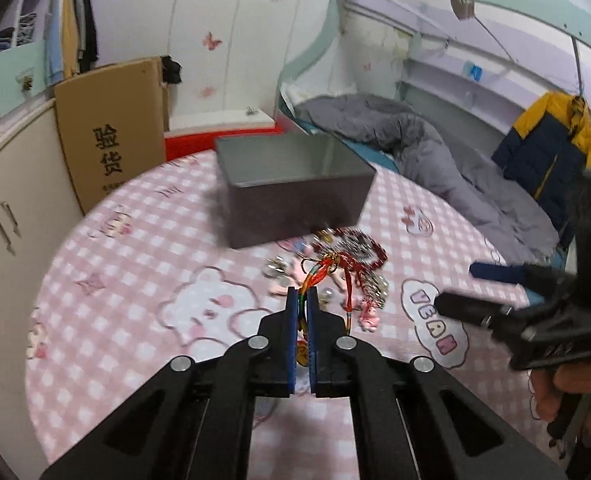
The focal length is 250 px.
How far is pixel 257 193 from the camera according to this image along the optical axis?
0.19 m

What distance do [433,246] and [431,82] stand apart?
80.90 inches

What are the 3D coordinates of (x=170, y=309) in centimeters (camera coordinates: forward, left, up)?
(16.7, 9.4, -5.3)

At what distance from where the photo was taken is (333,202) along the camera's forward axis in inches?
9.01

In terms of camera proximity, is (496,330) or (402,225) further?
(402,225)

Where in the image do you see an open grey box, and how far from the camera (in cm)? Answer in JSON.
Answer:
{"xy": [296, 189], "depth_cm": 19.9}

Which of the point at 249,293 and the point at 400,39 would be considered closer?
the point at 249,293

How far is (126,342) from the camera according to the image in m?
0.14

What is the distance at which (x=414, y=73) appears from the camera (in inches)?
65.01

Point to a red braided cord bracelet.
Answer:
(321, 271)

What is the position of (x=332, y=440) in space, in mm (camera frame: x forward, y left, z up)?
(117, -22, -126)

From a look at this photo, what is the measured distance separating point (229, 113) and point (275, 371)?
1670 mm

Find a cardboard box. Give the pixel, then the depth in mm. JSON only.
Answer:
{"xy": [111, 128], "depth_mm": 686}

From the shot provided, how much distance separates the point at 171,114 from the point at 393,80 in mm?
1843

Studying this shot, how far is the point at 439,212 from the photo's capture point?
326 millimetres

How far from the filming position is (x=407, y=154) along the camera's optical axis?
1.02 metres

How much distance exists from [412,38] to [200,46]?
69.30 inches

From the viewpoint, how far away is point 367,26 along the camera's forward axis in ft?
4.34

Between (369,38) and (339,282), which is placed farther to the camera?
(369,38)

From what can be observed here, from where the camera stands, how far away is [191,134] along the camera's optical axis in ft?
3.92
